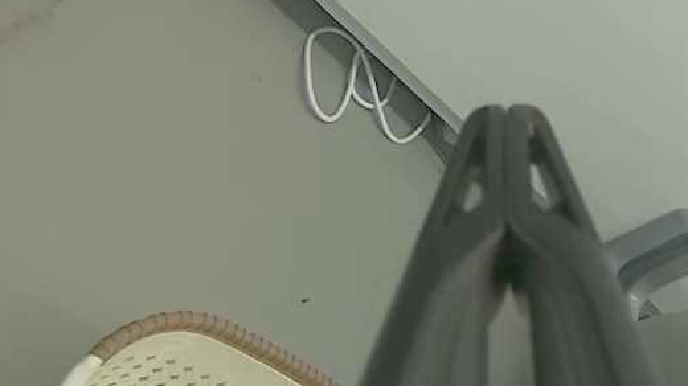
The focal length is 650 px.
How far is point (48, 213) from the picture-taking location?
1.885ft

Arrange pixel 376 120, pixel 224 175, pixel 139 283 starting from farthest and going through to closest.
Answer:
pixel 376 120 → pixel 224 175 → pixel 139 283

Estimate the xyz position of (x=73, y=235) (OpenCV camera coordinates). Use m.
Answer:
(-0.201, 0.029, 0.581)

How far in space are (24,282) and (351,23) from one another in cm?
42.8

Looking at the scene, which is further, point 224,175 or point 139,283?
point 224,175

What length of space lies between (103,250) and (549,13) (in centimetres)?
49.0

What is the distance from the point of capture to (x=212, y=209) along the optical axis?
0.666 metres

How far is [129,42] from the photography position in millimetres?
678

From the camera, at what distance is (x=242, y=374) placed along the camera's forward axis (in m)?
0.468

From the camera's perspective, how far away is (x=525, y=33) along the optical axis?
0.727 meters

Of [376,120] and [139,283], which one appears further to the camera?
[376,120]

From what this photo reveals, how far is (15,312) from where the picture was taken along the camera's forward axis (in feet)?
1.762

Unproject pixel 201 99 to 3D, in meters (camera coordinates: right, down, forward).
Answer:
(-0.138, -0.096, 0.705)

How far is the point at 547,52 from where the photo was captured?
0.733 m

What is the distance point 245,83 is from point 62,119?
19.4 centimetres

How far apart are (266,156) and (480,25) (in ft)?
0.919

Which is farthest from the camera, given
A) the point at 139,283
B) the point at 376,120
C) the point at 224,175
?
the point at 376,120

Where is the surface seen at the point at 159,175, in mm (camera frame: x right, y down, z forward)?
(-158, -19, 646)

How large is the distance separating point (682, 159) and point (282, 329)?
52.6cm

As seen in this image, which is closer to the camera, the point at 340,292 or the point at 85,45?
the point at 85,45

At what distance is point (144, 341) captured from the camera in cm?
42.3

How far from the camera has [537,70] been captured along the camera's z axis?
757 mm

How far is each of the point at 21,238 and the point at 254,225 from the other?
0.195 m
